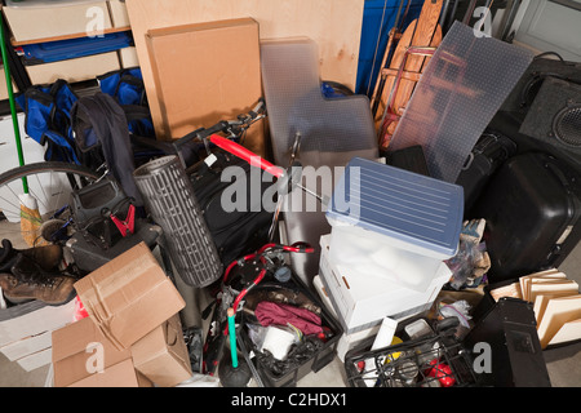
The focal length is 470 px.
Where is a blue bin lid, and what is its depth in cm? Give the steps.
Pixel: (399, 205)
Opposite edges: (336, 186), (461, 225)
Size in pixels = √((461 - 336)² + (225 - 186)²) = 131 px
Real size ≈ 40.1 cm
Depth = focal length · real size / size in pixels = 470 · 40.1 / 131 = 143.9 cm
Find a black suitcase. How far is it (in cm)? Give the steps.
Pixel: (222, 220)
Opposite edges: (213, 151), (248, 252)
Size in pixels = √((248 - 213)² + (252 - 151)²) = 107 px
Real size ≈ 42.6 cm
Depth = focal length · real size / size in pixels = 470 · 42.6 / 107 = 187.1 cm
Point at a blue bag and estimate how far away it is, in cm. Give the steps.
Pixel: (50, 119)
Opposite edges: (39, 85), (62, 160)
Size in pixels = √((62 - 39)² + (160 - 85)²) = 78 px
Real size ≈ 32.6 cm
Depth = focal length · real size / size in pixels = 470 · 32.6 / 78 = 196.4 cm
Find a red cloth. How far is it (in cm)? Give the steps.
Pixel: (288, 316)
Opposite edges: (256, 309), (322, 327)
Size in pixels = √((322 - 256)² + (327 - 309)²) = 68 px
Real size ≈ 24.1 cm
Depth = focal length · real size / size in pixels = 470 · 24.1 / 68 = 166.6 cm
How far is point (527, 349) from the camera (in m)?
1.470
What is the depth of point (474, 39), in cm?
200.2
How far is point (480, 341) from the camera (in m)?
1.614
